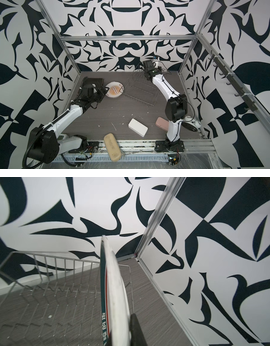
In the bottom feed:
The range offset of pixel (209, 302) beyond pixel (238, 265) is 0.076 m.
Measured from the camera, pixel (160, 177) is 0.334 m away.
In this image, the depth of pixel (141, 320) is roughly 0.369 m.
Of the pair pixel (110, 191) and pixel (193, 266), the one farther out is pixel (193, 266).
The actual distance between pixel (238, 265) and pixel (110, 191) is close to 0.402 m.
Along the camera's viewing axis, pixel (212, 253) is 0.340 m out.
